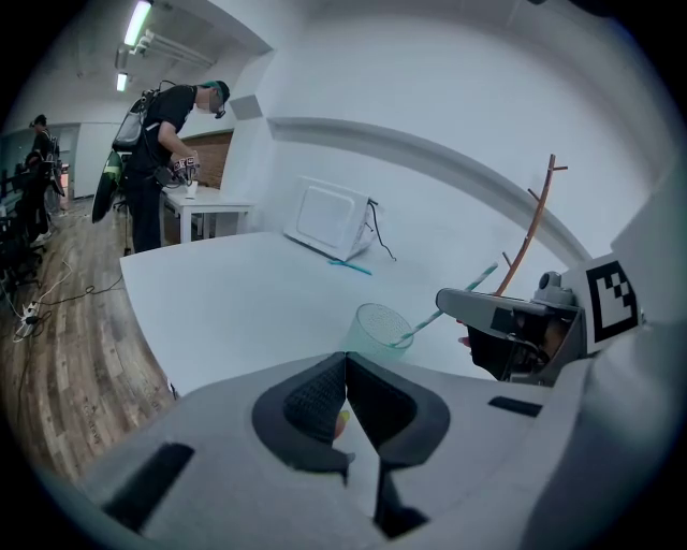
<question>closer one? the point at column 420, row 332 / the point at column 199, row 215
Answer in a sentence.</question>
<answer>The point at column 420, row 332 and the point at column 199, row 215 differ in depth, and the closer of them is the point at column 420, row 332.</answer>
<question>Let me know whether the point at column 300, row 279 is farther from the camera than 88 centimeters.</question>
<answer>Nope</answer>
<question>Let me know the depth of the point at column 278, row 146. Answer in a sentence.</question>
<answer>In camera coordinates, the point at column 278, row 146 has a depth of 112.0 centimeters.</answer>
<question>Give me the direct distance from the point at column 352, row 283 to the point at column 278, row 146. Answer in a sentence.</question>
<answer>The distance of the point at column 352, row 283 from the point at column 278, row 146 is about 141.7 centimeters.</answer>
